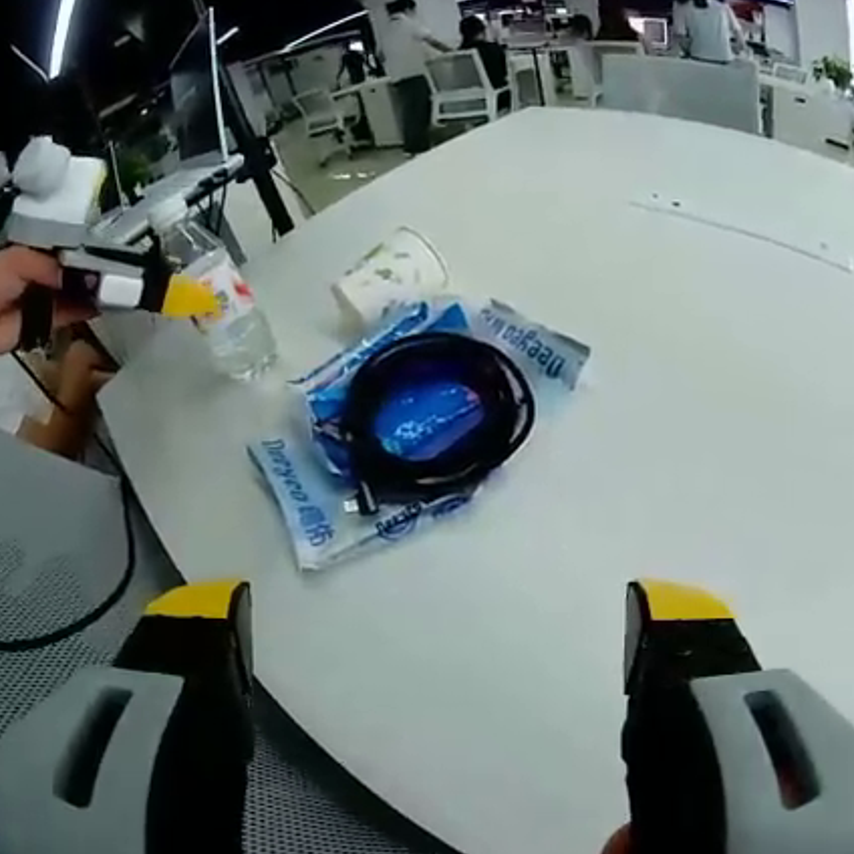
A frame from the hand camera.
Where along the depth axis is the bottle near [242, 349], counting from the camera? The camera is 32.8 centimetres from the bottle near [242, 349].
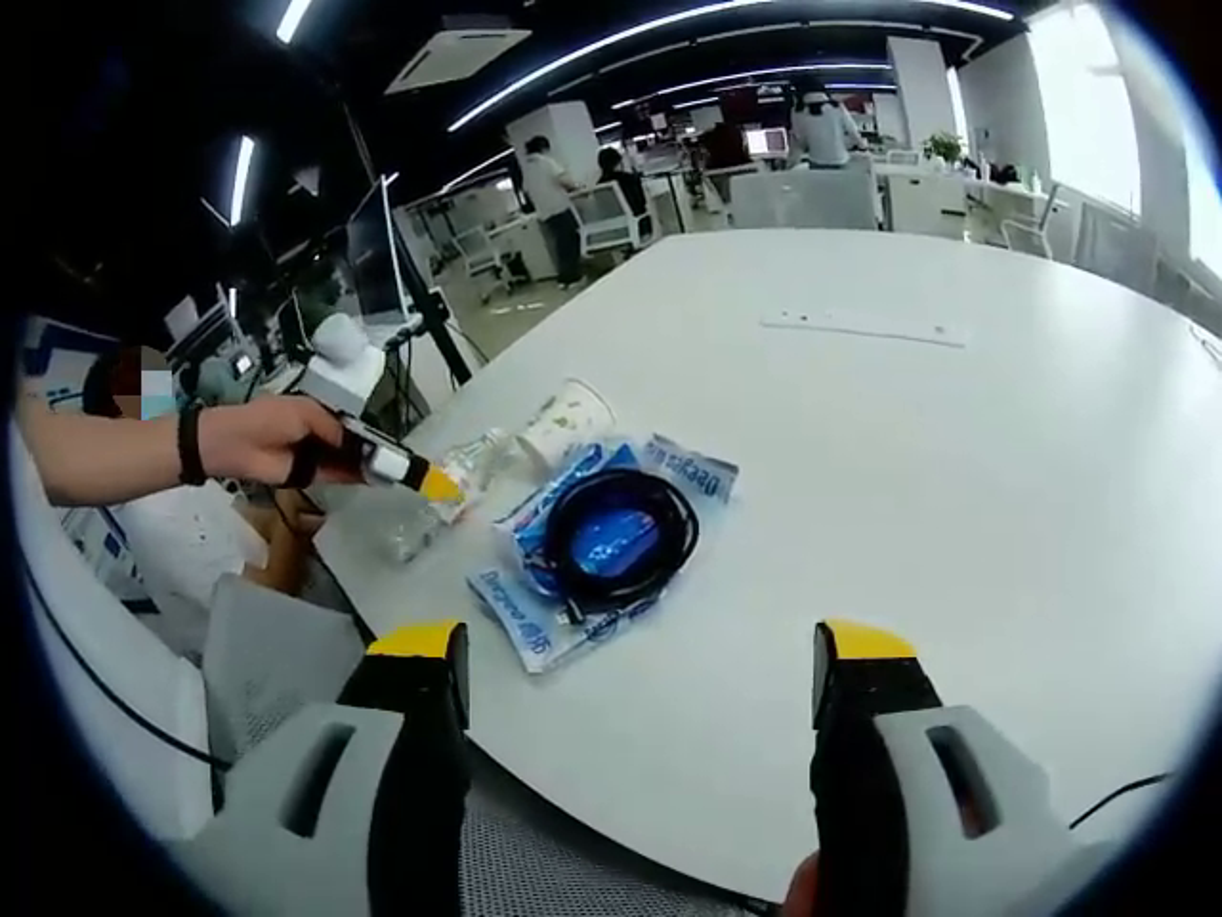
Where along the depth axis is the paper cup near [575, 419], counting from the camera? The camera is 37.9 centimetres from the paper cup near [575, 419].
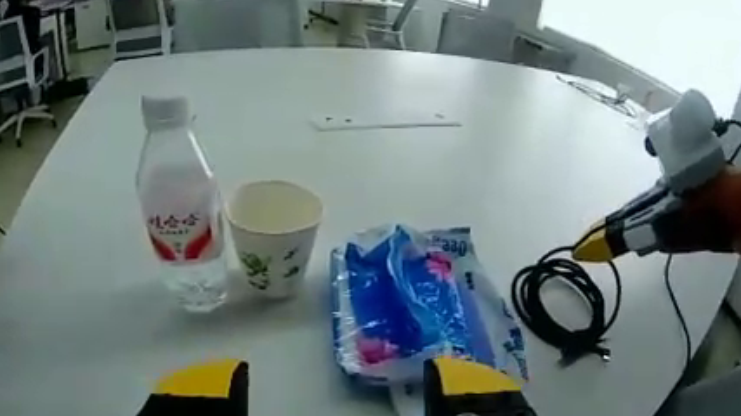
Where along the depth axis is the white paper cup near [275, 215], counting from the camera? The camera is 29.5 centimetres from the white paper cup near [275, 215].
